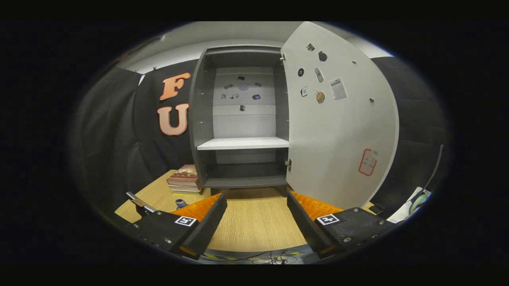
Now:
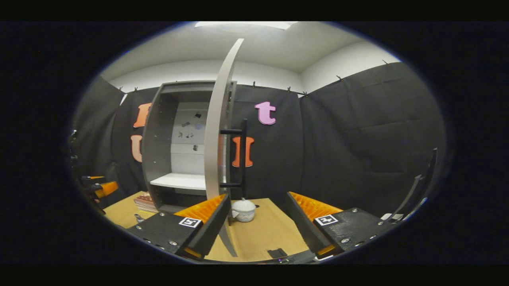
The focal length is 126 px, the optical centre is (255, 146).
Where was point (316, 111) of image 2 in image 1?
hidden
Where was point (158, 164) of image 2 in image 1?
[203, 128]
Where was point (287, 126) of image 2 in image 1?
hidden
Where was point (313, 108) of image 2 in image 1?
hidden
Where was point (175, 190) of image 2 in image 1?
[217, 160]
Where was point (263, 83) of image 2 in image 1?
hidden
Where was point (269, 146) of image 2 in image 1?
hidden
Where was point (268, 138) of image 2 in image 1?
hidden
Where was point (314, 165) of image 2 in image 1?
hidden
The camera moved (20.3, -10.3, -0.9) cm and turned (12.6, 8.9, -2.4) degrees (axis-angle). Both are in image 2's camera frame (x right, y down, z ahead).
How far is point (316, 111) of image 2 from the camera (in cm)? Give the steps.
In image 1: hidden, so can't triangulate
Estimated depth ≈ 106.3 cm
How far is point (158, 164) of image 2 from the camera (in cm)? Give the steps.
In image 1: (203, 128)
Lens distortion: too large to triangulate
Estimated depth ≈ 53.8 cm
